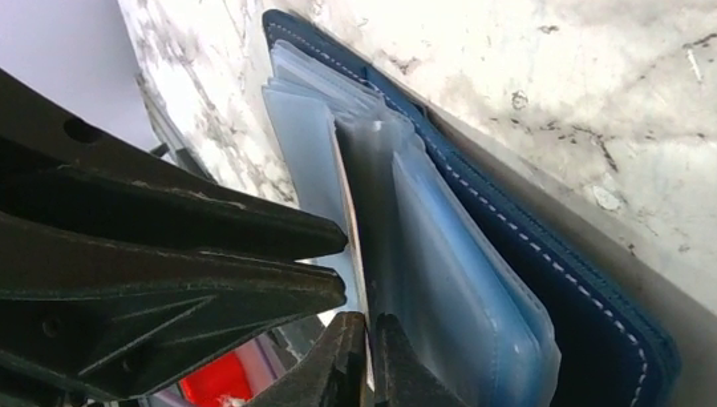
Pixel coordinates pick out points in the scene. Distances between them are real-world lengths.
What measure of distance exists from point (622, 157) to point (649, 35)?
18 mm

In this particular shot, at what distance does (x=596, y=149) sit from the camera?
3.46 inches

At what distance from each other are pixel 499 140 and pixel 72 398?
15.0 cm

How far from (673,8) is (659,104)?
0.48 inches

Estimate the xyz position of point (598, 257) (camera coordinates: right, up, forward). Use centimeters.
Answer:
(4.0, -0.9, 9.4)

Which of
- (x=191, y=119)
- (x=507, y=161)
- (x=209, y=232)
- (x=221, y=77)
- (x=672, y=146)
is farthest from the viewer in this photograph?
(x=191, y=119)

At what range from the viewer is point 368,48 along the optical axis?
0.146 m

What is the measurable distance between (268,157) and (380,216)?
14.6 cm

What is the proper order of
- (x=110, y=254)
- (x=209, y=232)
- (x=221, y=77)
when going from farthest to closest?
(x=221, y=77) > (x=209, y=232) > (x=110, y=254)

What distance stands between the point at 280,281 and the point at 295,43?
0.231ft

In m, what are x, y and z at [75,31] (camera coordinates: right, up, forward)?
(-0.298, 0.180, 0.638)

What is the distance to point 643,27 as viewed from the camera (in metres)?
0.074

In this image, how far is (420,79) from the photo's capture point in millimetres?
128

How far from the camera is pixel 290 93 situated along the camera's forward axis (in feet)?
0.564

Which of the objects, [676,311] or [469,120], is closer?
[676,311]

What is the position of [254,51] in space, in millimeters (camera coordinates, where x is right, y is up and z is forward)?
(-41, 59, 234)

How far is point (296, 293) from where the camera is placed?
0.164 meters

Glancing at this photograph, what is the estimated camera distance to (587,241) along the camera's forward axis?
9.6cm

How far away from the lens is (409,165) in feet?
0.401

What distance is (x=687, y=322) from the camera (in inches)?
3.20

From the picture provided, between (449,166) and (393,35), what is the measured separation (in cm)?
3.5

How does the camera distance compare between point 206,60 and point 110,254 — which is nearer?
point 110,254

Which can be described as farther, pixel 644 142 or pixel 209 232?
pixel 209 232
